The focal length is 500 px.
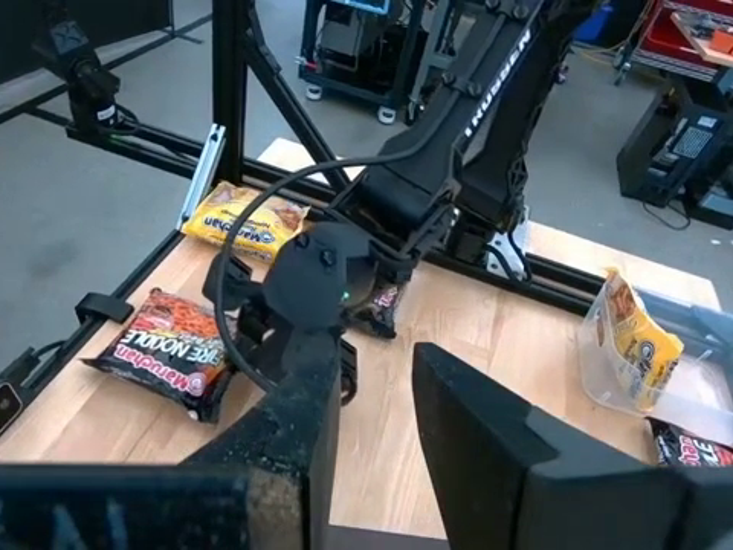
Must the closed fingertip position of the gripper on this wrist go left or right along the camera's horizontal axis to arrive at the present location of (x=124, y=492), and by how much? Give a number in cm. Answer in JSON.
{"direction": "left", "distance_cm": 1.8}

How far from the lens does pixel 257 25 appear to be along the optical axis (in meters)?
0.56

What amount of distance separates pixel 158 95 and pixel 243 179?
2101mm

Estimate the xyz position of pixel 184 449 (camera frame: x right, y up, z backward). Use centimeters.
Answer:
(-16.9, -16.2, -44.1)

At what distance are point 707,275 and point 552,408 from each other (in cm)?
223.1

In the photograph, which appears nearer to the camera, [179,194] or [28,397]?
[28,397]

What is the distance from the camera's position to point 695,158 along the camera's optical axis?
2.54 metres

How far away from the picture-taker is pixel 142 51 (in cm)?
276.5

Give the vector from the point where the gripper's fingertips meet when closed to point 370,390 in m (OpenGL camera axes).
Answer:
(0.002, -0.106, -0.425)

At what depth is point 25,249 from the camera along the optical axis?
1.59 m

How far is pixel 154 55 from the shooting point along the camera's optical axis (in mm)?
2770

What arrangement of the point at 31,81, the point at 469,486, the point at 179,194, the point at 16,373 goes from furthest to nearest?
the point at 31,81 → the point at 179,194 → the point at 16,373 → the point at 469,486

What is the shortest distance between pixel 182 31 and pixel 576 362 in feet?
10.83

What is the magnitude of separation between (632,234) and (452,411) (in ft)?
8.92

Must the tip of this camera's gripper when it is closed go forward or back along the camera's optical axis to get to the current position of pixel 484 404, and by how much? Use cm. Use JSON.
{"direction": "back", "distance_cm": 3.4}

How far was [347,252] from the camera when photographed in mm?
339

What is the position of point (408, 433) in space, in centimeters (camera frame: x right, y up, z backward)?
(4.2, -16.2, -50.8)

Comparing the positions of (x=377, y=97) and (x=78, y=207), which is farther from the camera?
(x=377, y=97)

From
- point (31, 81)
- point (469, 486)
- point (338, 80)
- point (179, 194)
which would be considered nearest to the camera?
point (469, 486)

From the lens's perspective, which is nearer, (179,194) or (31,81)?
(179,194)

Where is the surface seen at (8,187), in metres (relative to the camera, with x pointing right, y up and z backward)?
(-1.391, 0.342, -1.788)

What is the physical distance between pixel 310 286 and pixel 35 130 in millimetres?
2363

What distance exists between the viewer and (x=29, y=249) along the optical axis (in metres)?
1.59

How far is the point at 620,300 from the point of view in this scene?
22.49 inches

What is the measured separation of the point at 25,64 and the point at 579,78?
12.341ft

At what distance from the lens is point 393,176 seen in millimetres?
391

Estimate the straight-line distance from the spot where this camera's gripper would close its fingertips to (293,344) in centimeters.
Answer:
27.9
